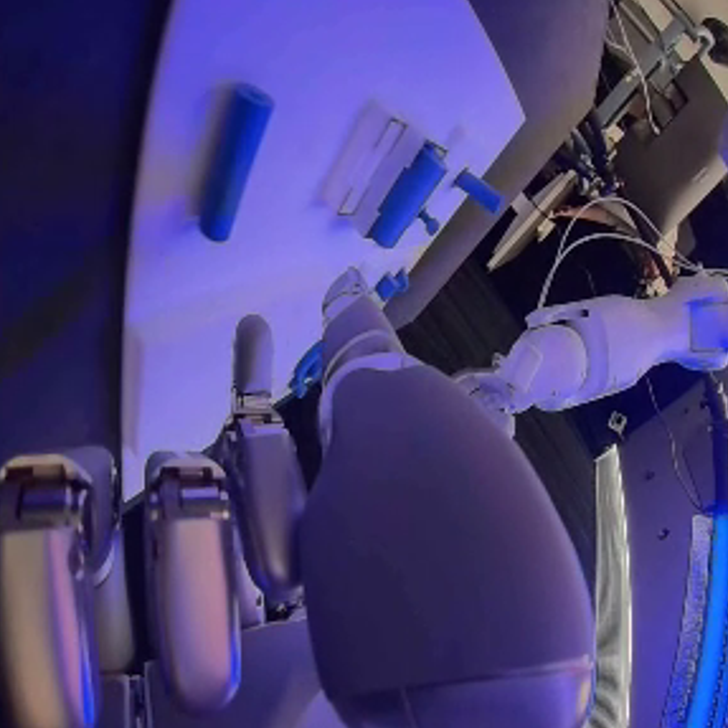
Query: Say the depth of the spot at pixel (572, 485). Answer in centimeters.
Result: Its depth is about 241.3 cm.
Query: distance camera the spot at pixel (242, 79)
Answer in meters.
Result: Depth: 0.099 m.
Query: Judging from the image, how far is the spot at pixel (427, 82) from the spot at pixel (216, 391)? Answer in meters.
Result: About 0.239 m.
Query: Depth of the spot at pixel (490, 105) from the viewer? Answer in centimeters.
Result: About 25.5 cm from the camera.
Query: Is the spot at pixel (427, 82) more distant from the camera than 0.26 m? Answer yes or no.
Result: No.
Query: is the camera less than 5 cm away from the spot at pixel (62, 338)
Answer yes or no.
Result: No.
